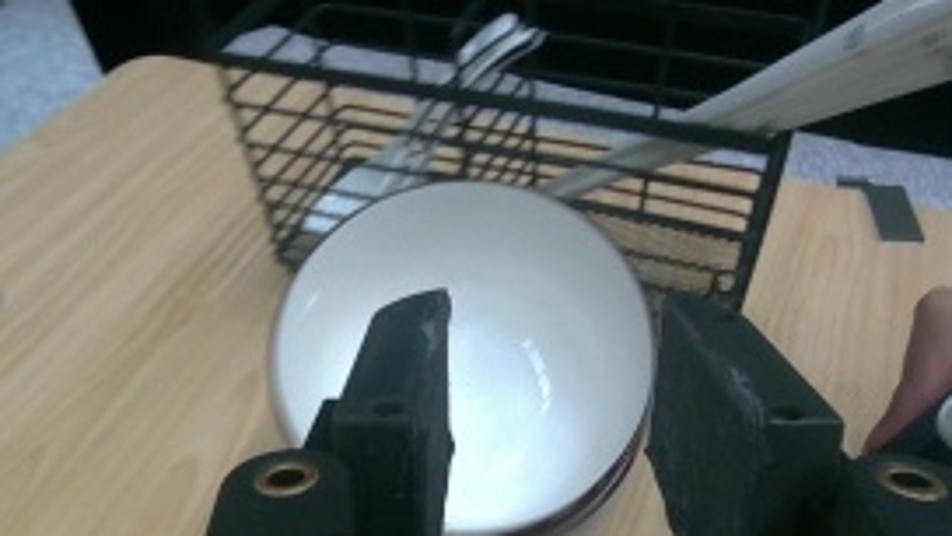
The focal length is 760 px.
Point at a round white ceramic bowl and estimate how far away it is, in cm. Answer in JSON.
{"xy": [481, 239], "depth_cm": 24.3}
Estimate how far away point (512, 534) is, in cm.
20.5
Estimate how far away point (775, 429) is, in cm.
7.2
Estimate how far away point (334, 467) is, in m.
0.07
